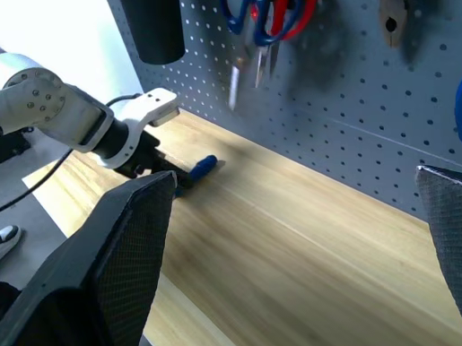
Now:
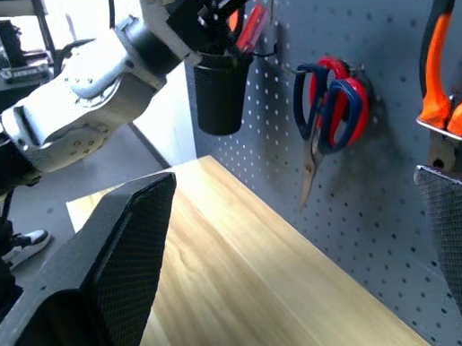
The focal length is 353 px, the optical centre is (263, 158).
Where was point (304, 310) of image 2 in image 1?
[290, 216]
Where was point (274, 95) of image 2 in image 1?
[213, 9]
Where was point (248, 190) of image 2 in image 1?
[211, 123]
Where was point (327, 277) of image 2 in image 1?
[306, 182]
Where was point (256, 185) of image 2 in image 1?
[217, 117]
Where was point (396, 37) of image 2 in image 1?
out of view
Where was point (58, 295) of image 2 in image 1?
on the gripper
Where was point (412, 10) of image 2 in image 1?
out of view
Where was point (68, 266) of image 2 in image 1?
on the gripper
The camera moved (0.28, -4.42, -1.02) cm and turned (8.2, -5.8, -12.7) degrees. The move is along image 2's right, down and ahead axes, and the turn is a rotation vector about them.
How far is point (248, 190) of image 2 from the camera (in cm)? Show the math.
In image 1: (211, 123)
Lens distortion: small
Without the rotation = (211, 123) rotated by (-8.2, 5.8, 12.7) degrees = (250, 167)
Shift in y = 167 - 190 = -23 px
Pixels from centre = 167 - 158 = 9 px
Depth = (focal length * move down - pixels from centre * move ahead) / shift = (353 * (-4.42) - 9 * (-1.02)) / (-23) = (-1560.26 - (-9.18)) / (-23) = -1551.08 / (-23) = 67.4 cm
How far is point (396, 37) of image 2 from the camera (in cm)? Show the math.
In image 1: out of view, so can't triangulate
Depth by eye: about 30.5 cm
